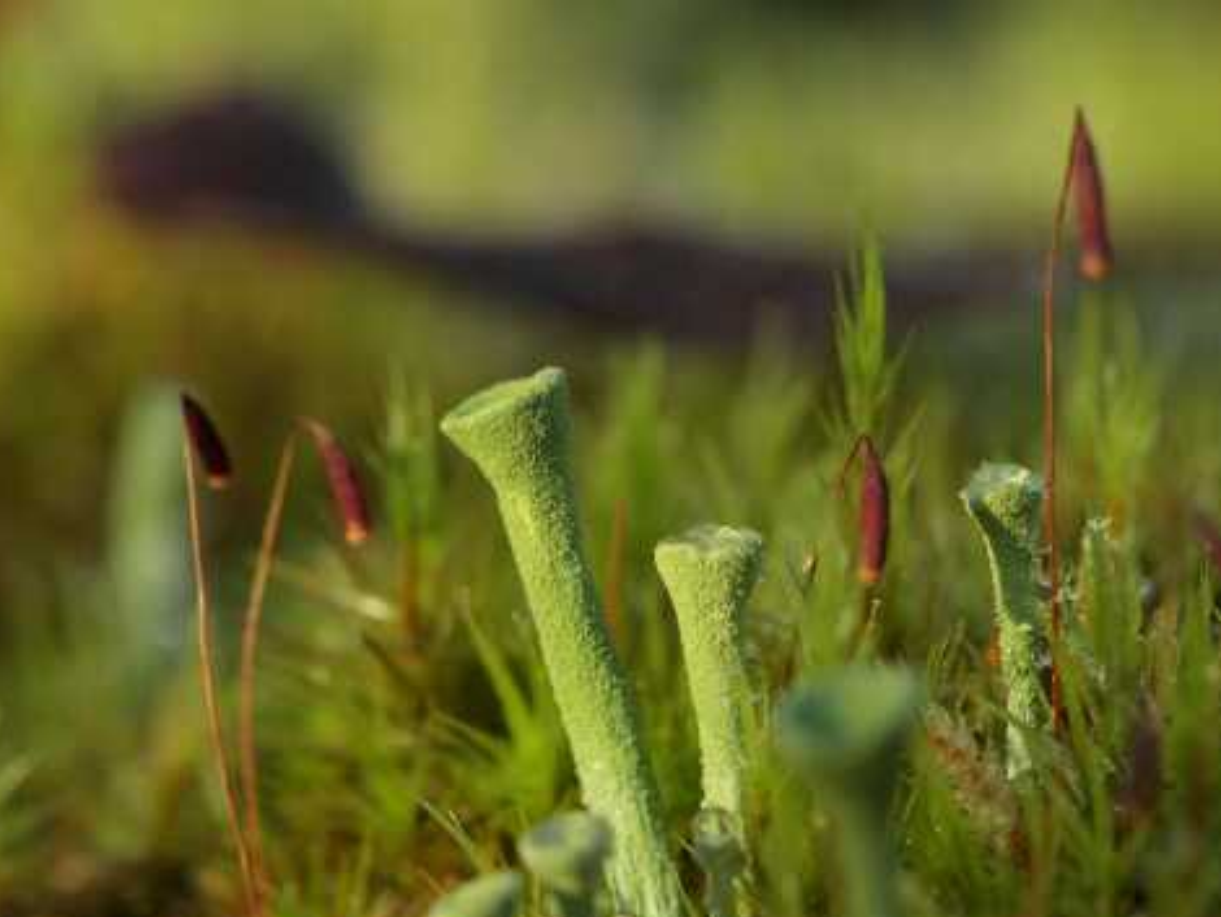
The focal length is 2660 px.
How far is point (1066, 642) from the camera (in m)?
0.08
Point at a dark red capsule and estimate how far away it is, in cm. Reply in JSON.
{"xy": [1089, 206], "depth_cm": 7.8}
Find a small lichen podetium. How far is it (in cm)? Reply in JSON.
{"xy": [572, 624], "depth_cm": 7.7}
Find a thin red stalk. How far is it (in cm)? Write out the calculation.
Position in the image: (1048, 429)
Edges: (1058, 726), (1074, 133)
Apparent span = sqrt((1074 - 1058)^2 + (726 - 133)^2) = 593 px
Physical span ≈ 1.7 cm
Depth = focal length * physical span / apparent span = 2660 * 1.7 / 593 = 7.6 cm
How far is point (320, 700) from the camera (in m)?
0.10
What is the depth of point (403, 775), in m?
0.09
